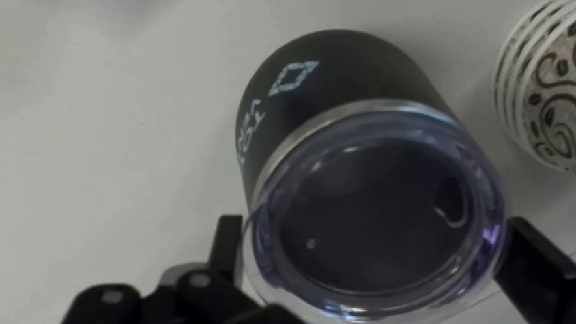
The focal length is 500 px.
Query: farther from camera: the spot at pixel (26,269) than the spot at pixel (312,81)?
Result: yes
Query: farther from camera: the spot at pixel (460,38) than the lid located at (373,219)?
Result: yes
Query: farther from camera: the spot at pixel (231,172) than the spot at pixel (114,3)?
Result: yes
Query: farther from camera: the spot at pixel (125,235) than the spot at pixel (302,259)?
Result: yes
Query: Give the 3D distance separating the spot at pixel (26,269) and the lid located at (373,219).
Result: approx. 226 millimeters
